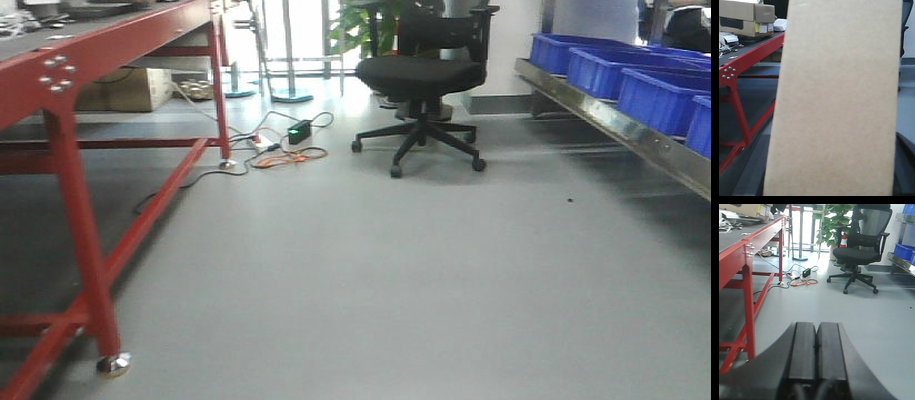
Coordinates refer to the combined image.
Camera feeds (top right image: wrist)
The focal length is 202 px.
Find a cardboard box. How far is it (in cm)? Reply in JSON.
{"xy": [836, 98], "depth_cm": 7.9}
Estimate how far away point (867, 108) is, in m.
0.08
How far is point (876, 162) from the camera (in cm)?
7.6
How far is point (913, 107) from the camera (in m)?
1.80
